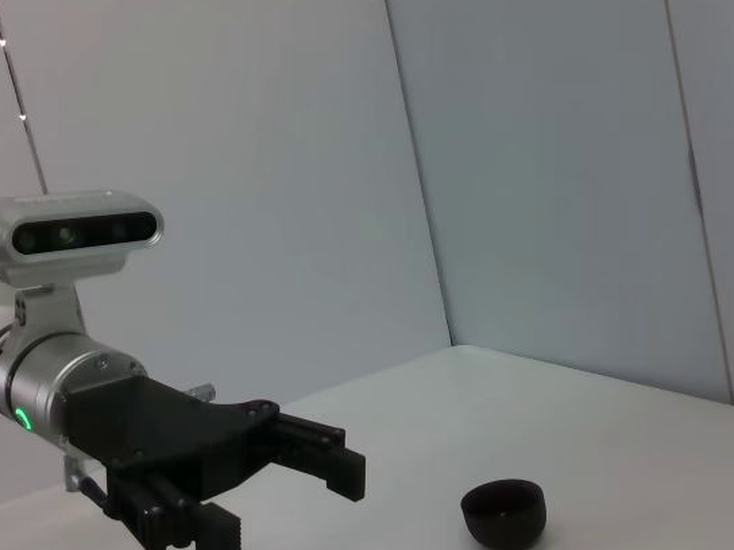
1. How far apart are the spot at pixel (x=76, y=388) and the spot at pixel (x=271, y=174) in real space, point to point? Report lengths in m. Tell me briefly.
Approximately 0.50 metres.
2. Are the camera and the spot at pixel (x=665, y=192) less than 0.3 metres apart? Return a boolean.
False
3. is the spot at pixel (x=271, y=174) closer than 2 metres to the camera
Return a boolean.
True
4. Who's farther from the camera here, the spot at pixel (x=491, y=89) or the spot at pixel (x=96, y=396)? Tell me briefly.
The spot at pixel (x=491, y=89), by depth.
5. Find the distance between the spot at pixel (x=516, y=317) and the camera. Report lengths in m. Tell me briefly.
Close to 0.87 metres.
